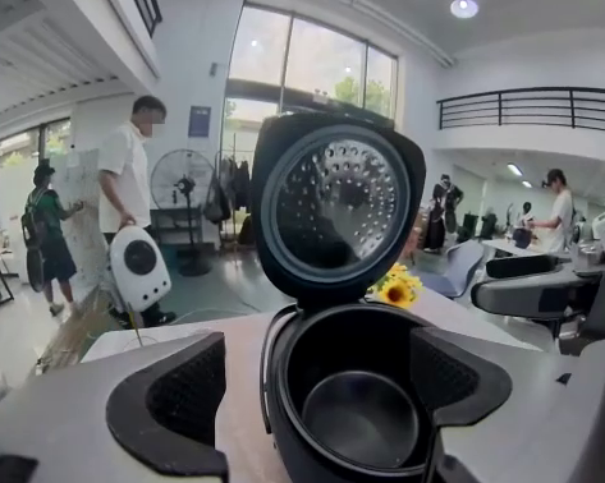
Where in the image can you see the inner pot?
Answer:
(358, 417)
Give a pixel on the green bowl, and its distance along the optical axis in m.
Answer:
I'd need a view that shows the green bowl, and this one doesn't.
